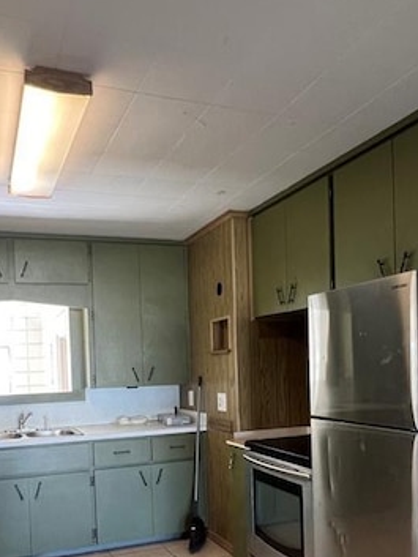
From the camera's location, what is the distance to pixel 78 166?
3064 mm

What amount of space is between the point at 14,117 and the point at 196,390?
2.59 meters

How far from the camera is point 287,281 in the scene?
3.51 m

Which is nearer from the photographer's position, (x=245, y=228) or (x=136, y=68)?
(x=136, y=68)

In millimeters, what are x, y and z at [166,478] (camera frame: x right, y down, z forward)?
(-316, 1487, 4114)

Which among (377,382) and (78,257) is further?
(78,257)

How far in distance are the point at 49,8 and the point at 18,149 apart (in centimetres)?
90

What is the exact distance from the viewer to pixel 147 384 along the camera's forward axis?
14.8 ft

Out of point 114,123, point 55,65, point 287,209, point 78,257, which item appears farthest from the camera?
point 78,257

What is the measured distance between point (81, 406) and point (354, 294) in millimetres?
2815

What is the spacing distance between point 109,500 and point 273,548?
1.44 meters

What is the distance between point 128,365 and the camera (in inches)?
175

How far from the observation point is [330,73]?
2261 millimetres

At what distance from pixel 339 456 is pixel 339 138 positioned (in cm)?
144

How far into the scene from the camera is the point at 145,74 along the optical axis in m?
2.22

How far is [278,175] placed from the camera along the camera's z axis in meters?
3.31

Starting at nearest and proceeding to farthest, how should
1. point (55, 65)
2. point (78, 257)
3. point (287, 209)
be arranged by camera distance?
point (55, 65) < point (287, 209) < point (78, 257)

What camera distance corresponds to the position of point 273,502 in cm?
302

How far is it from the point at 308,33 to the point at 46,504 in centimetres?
320

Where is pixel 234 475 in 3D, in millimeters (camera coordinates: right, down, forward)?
(167, 1331, 3751)

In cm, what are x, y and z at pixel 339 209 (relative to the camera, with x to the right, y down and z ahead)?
(66, -32, 310)

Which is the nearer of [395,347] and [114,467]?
[395,347]

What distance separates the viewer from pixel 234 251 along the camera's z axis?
396 centimetres
